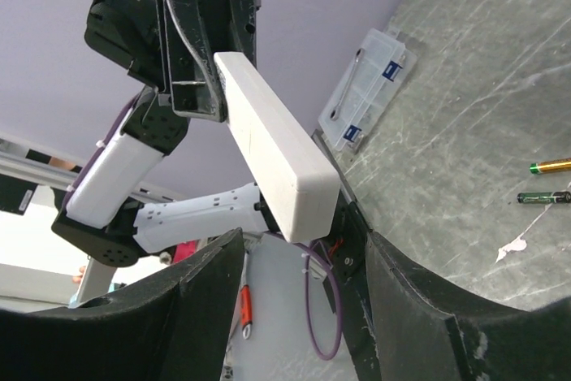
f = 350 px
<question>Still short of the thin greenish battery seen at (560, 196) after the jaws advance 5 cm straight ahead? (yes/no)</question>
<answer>yes</answer>
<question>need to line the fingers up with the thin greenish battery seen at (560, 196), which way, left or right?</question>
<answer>Pretty sure it's right.</answer>
